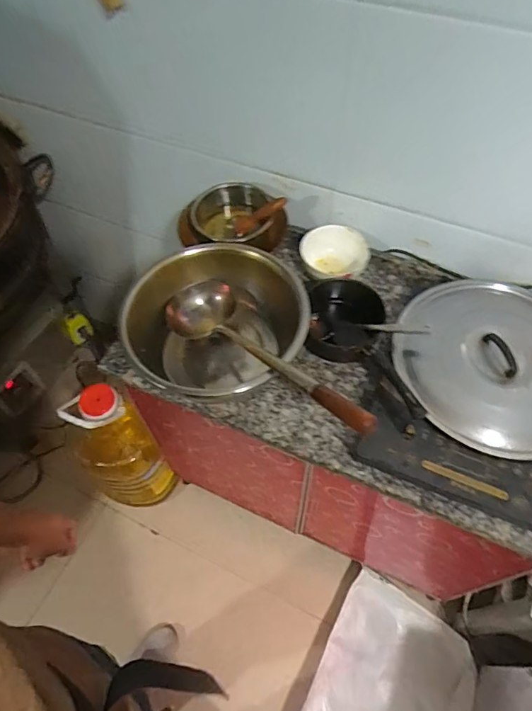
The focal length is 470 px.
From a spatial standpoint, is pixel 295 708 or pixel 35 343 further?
pixel 35 343

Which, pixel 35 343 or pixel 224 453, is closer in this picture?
pixel 224 453

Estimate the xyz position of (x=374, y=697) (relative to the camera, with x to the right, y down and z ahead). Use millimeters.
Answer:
(266, 839, 1155)

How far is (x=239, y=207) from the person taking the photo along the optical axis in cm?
91.2

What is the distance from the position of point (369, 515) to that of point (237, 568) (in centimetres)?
56.3

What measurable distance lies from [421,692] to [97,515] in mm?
973

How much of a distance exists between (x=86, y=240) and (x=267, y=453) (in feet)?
2.777

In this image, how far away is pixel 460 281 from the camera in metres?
0.818

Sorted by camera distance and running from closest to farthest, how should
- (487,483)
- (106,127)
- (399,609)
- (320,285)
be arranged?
(487,483), (320,285), (106,127), (399,609)

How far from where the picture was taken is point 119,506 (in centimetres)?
135.7

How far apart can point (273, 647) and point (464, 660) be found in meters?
0.483

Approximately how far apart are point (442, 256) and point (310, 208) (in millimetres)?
261

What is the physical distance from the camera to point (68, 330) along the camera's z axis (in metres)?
1.346

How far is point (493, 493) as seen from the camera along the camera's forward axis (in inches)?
25.56

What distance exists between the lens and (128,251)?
1.281m

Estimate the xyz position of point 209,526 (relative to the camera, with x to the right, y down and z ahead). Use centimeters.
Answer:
(-16.4, 49.2, 135.5)

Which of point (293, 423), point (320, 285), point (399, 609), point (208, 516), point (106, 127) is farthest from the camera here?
point (208, 516)

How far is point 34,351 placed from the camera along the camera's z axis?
1.340m

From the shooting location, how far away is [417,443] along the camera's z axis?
0.689 meters

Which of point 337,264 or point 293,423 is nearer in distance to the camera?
point 293,423

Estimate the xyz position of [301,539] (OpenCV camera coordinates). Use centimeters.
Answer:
(9.8, 51.2, 131.3)

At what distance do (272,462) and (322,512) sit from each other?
22.6 centimetres

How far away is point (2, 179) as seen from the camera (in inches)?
42.18
